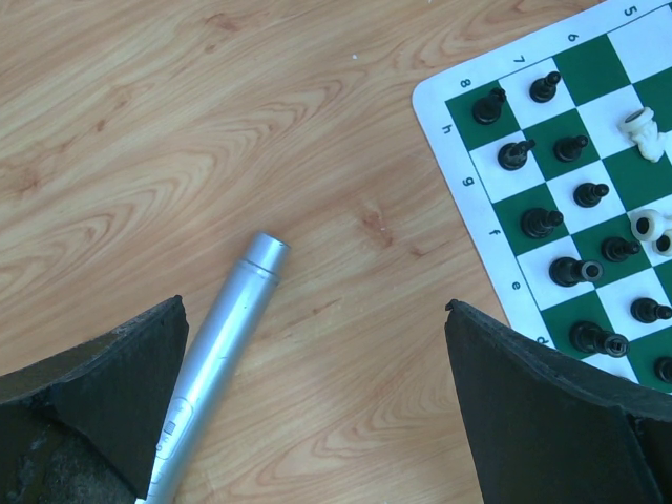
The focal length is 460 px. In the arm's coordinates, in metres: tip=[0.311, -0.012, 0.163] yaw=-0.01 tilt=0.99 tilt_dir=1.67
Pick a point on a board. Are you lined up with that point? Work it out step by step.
Board: pixel (659, 55)
Going straight down, the gripper lands at: (349, 304)
Gap right in the picture ≈ 0.196 m
Gap up in the picture ≈ 0.161 m
Picture right, in the arm's axes = (cos(yaw), sin(yaw)) = (cos(-0.01), sin(-0.01)) = (1.000, -0.010)
Picture up, in the arm's axes = (-sin(yaw), cos(yaw)) = (0.010, 1.000)
Move = gap right × picture right + gap up × picture up = 0.196 × (1.000, -0.010) + 0.161 × (0.010, 1.000) = (0.198, 0.159) m
New position = tip + move = (0.311, -0.012) + (0.198, 0.159) = (0.509, 0.147) m
Distance to move = √(0.198² + 0.159²) = 0.254 m
Lined up (within 0.02 m)? 0.254 ≥ 0.02, so no
